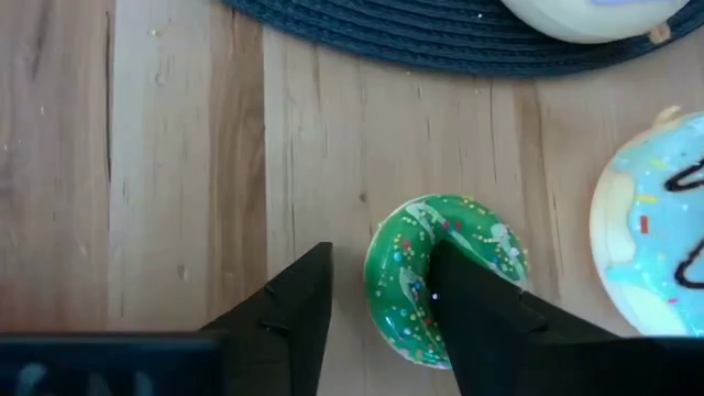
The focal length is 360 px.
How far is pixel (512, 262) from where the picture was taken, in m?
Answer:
0.103 meters
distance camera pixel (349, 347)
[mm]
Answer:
107 millimeters
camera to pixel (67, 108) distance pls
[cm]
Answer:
9.9 centimeters
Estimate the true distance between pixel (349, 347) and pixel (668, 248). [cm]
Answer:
9.3 centimeters
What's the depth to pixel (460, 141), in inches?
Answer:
4.7 inches
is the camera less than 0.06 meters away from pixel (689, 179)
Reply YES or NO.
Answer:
NO
